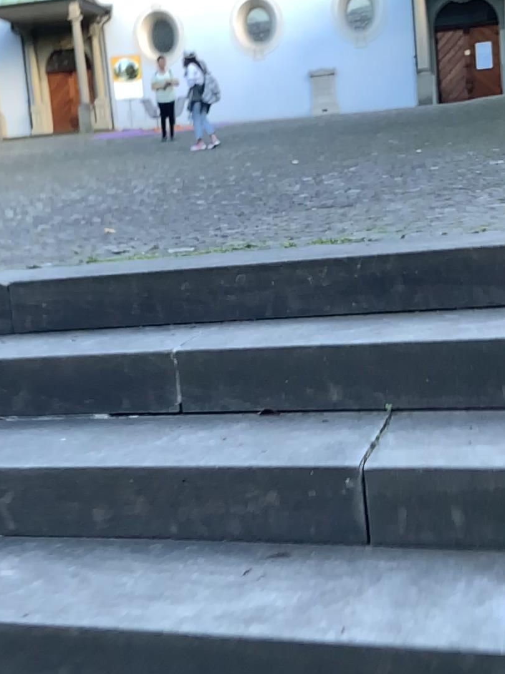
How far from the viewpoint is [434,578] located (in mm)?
1656

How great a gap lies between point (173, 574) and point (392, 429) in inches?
20.0

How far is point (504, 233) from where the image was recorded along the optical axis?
2.41 metres

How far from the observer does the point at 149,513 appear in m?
1.90

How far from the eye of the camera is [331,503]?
5.84 ft

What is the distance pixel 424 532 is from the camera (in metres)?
1.74

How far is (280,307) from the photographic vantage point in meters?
2.40

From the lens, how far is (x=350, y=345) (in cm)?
211

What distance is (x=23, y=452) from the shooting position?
6.64 feet

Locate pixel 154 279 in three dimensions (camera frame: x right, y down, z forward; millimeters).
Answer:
(-253, -147, 2562)

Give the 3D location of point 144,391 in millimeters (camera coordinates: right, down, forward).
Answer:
(-241, 122, 2244)

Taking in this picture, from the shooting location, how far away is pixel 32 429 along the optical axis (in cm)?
220

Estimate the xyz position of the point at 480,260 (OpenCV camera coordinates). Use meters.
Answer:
(0.53, -0.18, 2.31)
